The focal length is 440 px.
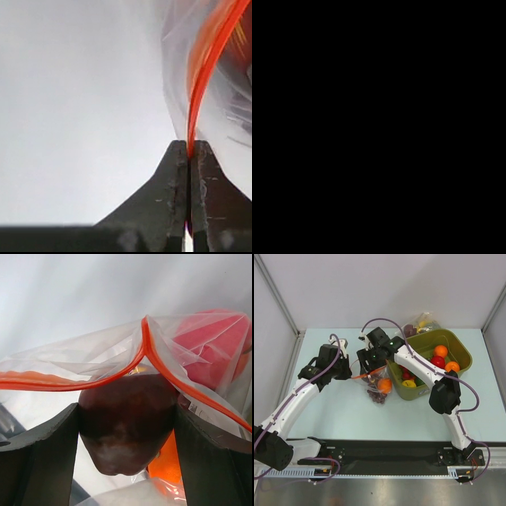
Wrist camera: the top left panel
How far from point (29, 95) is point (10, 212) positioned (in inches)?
3.31

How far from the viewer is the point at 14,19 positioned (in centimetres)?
31.1

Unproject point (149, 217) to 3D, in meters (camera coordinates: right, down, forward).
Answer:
(0.005, 0.017, 0.086)

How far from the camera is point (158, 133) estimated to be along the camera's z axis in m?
0.332

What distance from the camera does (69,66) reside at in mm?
319

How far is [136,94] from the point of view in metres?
0.327

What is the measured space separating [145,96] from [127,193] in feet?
0.244

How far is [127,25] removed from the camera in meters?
0.317

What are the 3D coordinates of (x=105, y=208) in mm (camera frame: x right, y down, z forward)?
(-14, 60, 340)

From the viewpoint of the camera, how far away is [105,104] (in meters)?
0.326

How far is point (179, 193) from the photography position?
0.100 meters

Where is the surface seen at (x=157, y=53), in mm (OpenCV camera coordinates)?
(23, -54, 322)

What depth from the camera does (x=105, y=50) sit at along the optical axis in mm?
319

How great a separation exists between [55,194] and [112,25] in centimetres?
12.9

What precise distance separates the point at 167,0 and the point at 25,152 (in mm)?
148

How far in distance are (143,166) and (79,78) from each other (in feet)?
0.263

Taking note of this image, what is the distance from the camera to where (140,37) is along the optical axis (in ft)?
1.048

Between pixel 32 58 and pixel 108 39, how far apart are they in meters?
0.053
